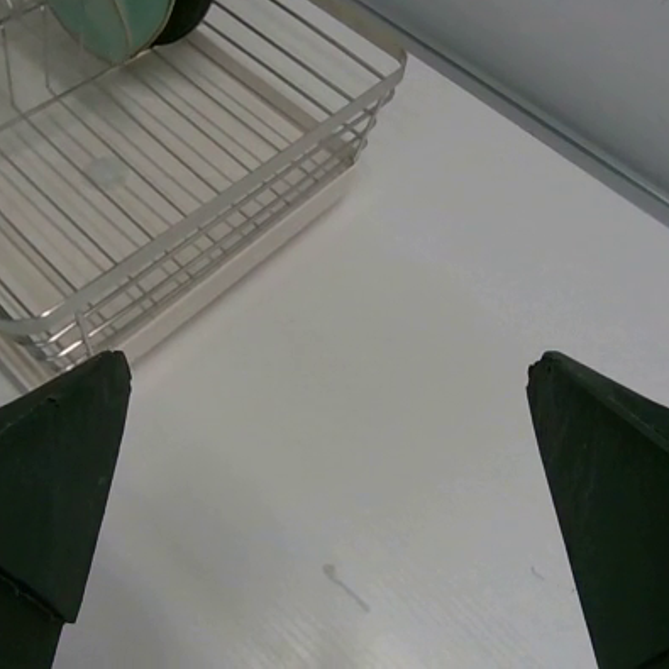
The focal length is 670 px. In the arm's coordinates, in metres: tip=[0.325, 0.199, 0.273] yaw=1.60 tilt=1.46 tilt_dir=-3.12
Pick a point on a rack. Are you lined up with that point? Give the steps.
Rack: pixel (78, 199)
Where the gripper would land, going straight down: (288, 588)
Offset right in the picture ≈ -0.168 m
Offset up in the picture ≈ 0.264 m
Picture right, in the arm's axes = (cos(yaw), sin(yaw)) = (cos(1.60), sin(1.60)) = (-0.029, 1.000)
Picture up, in the arm's axes = (-sin(yaw), cos(yaw)) = (-1.000, -0.029)
Move = offset right * picture right + offset up * picture up = -0.168 * (-0.029, 1.000) + 0.264 * (-1.000, -0.029) = (-0.259, -0.176) m
Target = tip + move = (0.325, 0.199) + (-0.259, -0.176) = (0.066, 0.023) m
Distance to move = sqrt((-0.259)^2 + (-0.176)^2) = 0.313 m
Lined up (within 0.02 m)? 0.313 >= 0.02, so no
